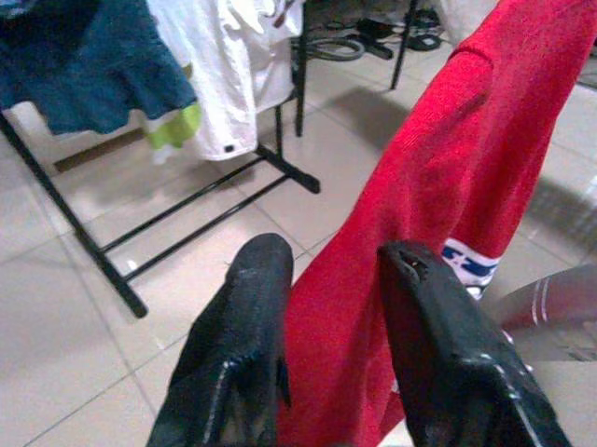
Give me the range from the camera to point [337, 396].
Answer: 10.6 cm
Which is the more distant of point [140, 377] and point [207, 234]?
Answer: point [207, 234]
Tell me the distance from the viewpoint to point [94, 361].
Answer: 88.2 cm
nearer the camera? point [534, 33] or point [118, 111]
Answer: point [534, 33]
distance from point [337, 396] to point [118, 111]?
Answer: 82.4 cm
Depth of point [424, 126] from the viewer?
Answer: 9.9 cm
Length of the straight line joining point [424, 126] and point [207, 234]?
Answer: 104.1 cm
